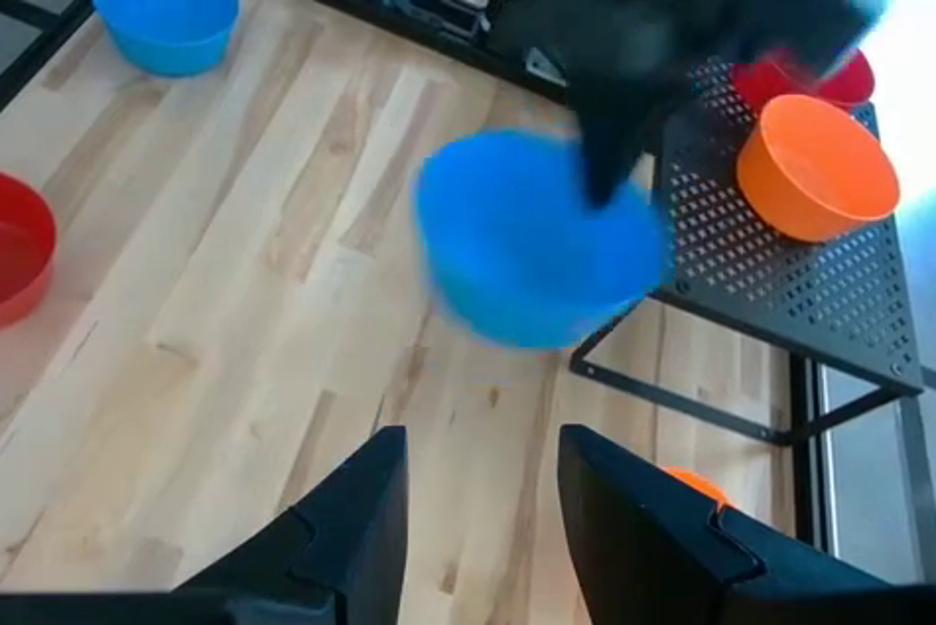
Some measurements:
How far are the pincers' tips from the black perforated tray at (735, 257) (meters)?
=> 0.414 m
